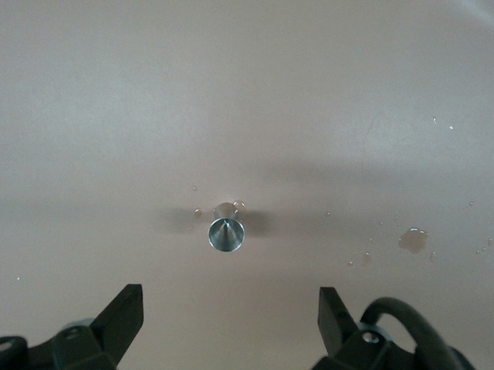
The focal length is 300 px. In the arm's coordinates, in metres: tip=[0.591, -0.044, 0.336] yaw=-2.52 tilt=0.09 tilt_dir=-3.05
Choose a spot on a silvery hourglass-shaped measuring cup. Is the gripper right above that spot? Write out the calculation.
Silvery hourglass-shaped measuring cup: pixel (226, 233)
Going straight down, the gripper lands at: (228, 198)
Gap right in the picture ~ -0.003 m
Gap up in the picture ~ -0.028 m
Picture right, in the arm's axes = (cos(yaw), sin(yaw)) = (cos(-2.52), sin(-2.52)) = (-0.813, -0.582)
Picture up, in the arm's axes = (-sin(yaw), cos(yaw)) = (0.582, -0.813)
Move = gap right * picture right + gap up * picture up = -0.003 * (-0.813, -0.582) + (-0.028) * (0.582, -0.813) = (-0.014, 0.025) m
Goal = tip + move = (0.591, -0.044) + (-0.014, 0.025) = (0.577, -0.019) m
Length of the move = sqrt((-0.014)**2 + 0.025**2) = 0.029 m
Lined up (within 0.02 m)? 0.029 >= 0.02, so no
